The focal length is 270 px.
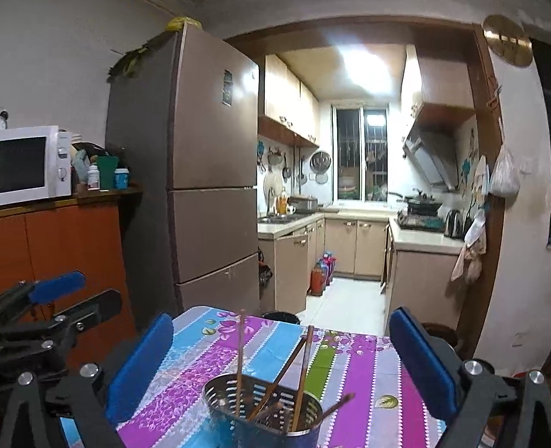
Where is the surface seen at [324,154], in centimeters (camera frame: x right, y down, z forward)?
(65.2, -93.9, 345.4)

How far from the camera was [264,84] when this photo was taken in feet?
6.228

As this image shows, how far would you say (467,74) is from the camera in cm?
114.2

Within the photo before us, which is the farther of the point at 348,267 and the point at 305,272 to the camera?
the point at 348,267

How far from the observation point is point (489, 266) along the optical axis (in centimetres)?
104.9

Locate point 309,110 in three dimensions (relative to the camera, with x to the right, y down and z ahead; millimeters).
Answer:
(395, -1358, 2962)

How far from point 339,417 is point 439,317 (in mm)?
1464

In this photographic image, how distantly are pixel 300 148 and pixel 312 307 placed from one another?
2.174 metres

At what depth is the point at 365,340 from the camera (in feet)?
1.984

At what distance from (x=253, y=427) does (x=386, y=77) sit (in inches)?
120.40

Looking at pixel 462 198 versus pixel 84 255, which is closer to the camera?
pixel 84 255

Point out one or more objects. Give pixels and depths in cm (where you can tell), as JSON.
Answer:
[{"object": "orange cabinet", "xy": [47, 249]}, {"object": "brown fridge", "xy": [202, 170], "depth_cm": 100.5}]

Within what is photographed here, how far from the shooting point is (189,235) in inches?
37.92

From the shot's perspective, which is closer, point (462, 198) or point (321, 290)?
point (462, 198)

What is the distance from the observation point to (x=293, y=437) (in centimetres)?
21.0

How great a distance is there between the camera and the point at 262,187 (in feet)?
9.182

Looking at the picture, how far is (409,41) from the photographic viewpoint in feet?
3.963

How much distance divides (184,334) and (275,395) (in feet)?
1.412
